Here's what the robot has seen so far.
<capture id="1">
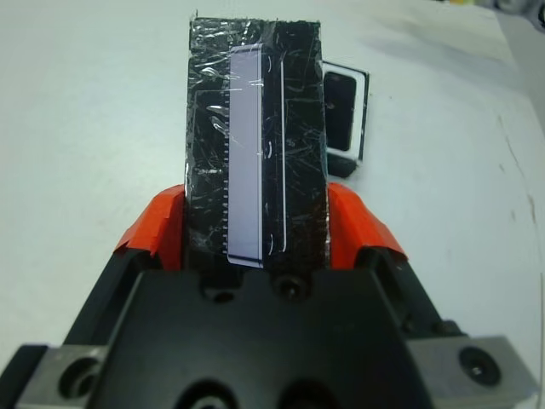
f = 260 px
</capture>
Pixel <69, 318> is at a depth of 14.4 centimetres.
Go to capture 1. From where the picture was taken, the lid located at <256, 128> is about 11.5 centimetres away.
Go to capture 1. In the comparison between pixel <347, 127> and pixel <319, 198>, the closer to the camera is pixel <319, 198>.
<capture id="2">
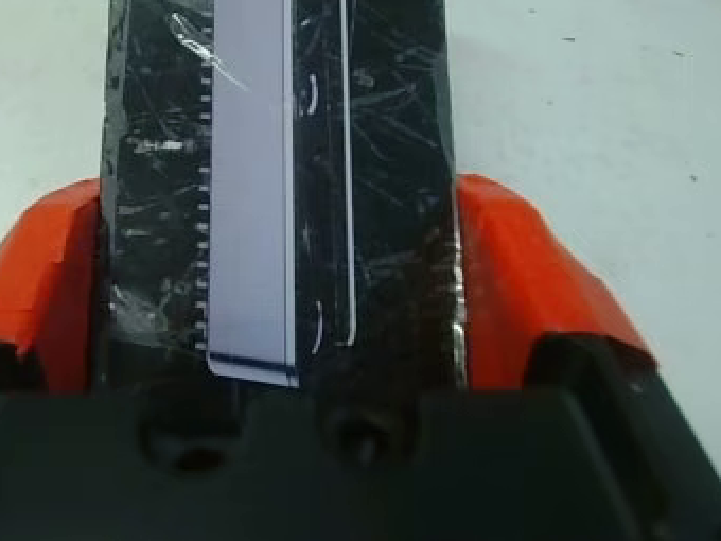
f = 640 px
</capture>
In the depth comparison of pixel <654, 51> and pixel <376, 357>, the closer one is pixel <376, 357>.
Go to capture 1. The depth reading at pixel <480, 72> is 28.7 centimetres.
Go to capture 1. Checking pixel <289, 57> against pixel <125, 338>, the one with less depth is pixel <125, 338>.
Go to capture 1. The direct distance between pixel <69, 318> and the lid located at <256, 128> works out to 14.7 centimetres.
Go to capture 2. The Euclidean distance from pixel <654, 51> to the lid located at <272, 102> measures 14.1 centimetres.
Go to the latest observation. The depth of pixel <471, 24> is 18.6 centimetres.
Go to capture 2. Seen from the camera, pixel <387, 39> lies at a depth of 11.6 centimetres.
